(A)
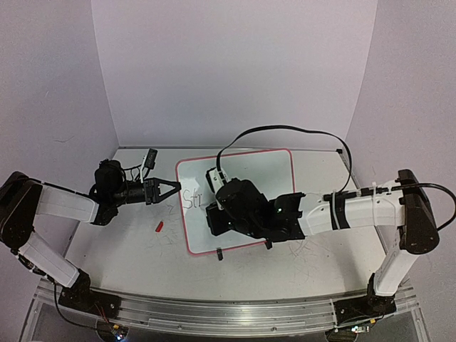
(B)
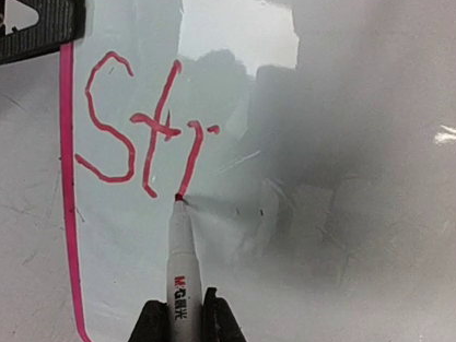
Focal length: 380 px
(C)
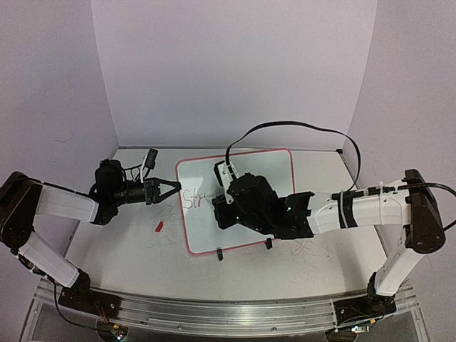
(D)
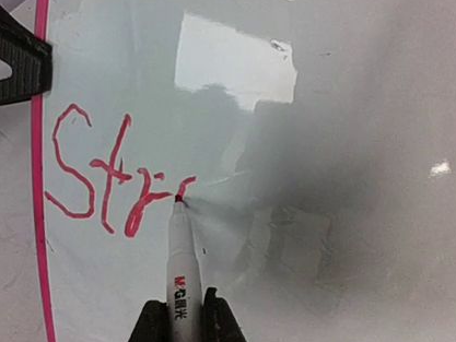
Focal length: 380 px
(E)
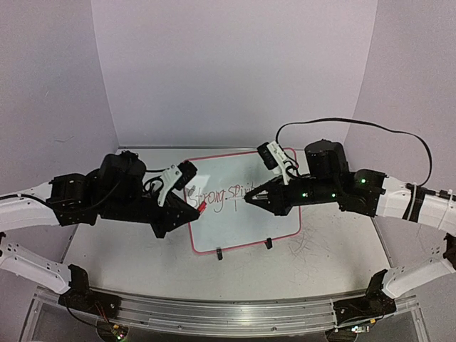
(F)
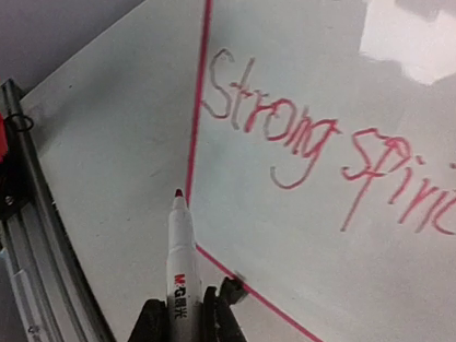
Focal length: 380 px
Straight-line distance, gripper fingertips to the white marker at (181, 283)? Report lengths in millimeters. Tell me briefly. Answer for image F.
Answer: Something like 9 millimeters.
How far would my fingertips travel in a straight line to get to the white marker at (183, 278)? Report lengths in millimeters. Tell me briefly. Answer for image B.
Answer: Around 11 millimeters to the white marker at (183, 278).
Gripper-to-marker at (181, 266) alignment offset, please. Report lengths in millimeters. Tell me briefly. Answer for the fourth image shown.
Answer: Roughly 3 millimeters to the left and 9 millimeters up.
